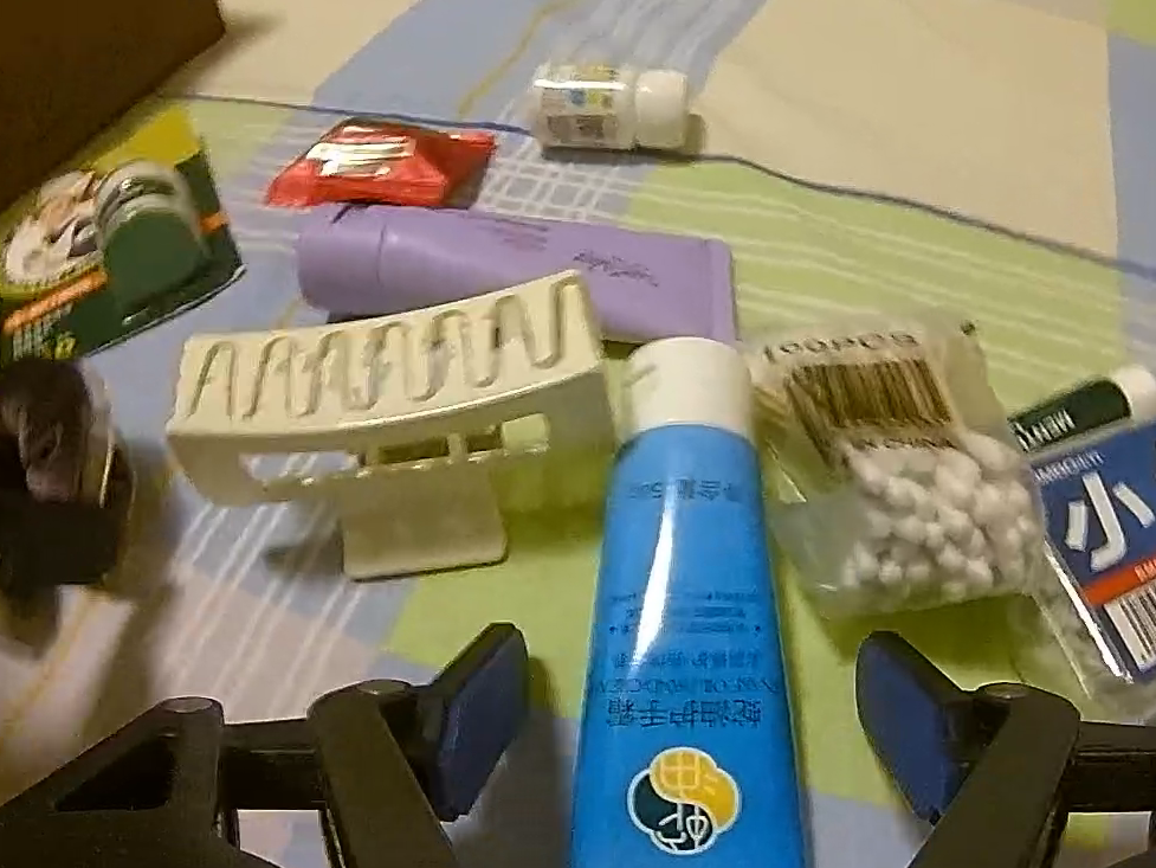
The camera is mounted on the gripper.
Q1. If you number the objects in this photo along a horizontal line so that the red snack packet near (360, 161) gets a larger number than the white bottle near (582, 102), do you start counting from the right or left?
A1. right

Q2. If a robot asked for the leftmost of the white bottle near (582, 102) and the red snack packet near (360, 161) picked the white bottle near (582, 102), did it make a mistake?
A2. yes

